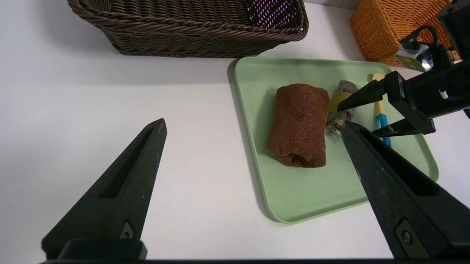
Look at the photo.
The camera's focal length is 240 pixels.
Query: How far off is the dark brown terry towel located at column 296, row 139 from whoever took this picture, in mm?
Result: About 312 millimetres.
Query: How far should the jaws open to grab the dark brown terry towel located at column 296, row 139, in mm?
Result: About 75 millimetres.
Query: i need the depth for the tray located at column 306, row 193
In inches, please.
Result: About 13.8 inches.
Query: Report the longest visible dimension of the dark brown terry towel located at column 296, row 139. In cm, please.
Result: About 12.2 centimetres.
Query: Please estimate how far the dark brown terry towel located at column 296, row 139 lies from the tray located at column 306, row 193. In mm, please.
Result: About 91 millimetres.
